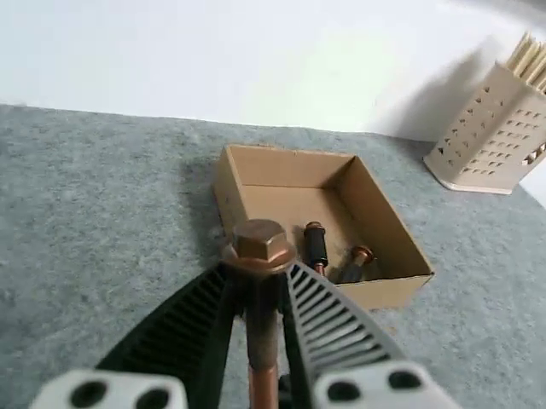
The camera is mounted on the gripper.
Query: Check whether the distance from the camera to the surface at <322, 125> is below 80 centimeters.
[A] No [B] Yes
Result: B
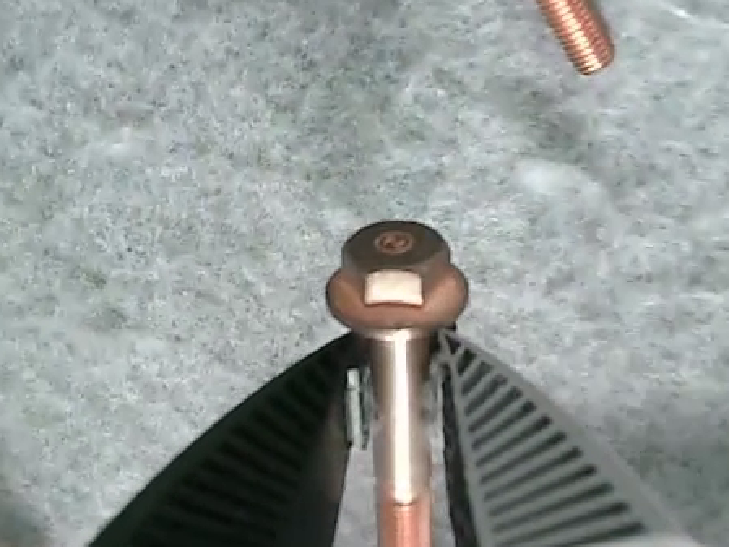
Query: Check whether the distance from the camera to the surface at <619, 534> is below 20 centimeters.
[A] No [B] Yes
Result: B
